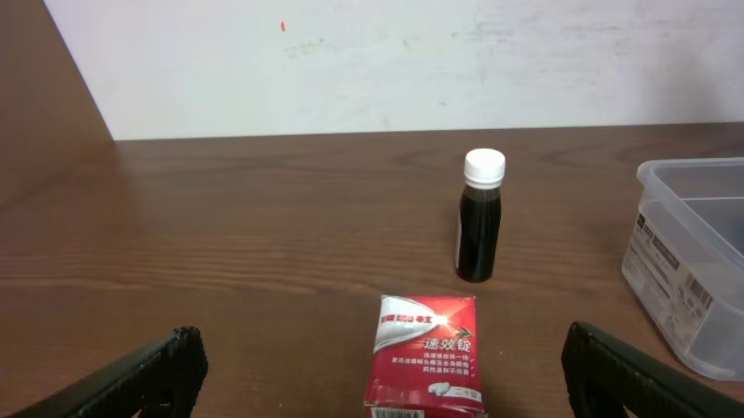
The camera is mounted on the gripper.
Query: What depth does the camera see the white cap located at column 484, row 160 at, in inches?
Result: Its depth is about 10.8 in.
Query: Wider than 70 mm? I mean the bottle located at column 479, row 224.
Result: Nope.
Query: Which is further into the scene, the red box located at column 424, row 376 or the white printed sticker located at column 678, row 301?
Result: Farther: the white printed sticker
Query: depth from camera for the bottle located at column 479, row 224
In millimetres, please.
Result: About 298 mm.
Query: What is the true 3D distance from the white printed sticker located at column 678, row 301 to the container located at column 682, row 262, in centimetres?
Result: Around 2.7 cm, point to point.
